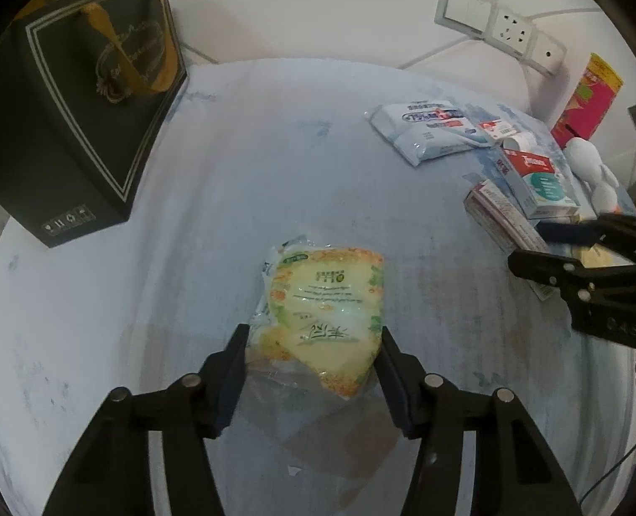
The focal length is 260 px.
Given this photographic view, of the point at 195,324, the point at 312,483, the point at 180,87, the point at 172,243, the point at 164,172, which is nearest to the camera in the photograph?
the point at 312,483

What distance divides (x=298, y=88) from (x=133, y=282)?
0.239 meters

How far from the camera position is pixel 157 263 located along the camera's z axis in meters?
0.136

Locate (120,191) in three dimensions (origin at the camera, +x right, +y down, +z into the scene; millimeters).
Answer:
(-139, -49, 139)

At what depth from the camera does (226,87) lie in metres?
0.235

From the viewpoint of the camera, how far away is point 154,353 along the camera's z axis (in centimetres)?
11.2

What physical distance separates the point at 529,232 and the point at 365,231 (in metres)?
0.129

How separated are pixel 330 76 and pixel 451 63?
0.204m

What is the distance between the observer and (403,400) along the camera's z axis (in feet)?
0.217

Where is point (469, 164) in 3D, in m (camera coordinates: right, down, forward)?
(0.133, -0.082, 0.186)

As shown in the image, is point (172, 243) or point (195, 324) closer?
point (195, 324)

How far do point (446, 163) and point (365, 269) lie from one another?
5.47 inches

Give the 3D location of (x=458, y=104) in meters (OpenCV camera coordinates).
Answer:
(0.176, -0.191, 0.244)

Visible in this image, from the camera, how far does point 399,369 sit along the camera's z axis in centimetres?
7.9

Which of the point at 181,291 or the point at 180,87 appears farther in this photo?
the point at 180,87

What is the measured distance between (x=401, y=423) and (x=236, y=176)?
170 mm

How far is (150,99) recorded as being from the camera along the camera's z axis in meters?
0.164

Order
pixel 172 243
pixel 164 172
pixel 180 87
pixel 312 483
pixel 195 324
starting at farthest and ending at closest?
pixel 180 87
pixel 164 172
pixel 172 243
pixel 195 324
pixel 312 483

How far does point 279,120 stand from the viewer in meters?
0.199

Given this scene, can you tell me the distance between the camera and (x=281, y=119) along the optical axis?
200mm

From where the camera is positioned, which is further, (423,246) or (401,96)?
(401,96)

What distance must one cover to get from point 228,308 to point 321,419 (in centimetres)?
7.3

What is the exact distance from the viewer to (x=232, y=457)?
91 mm
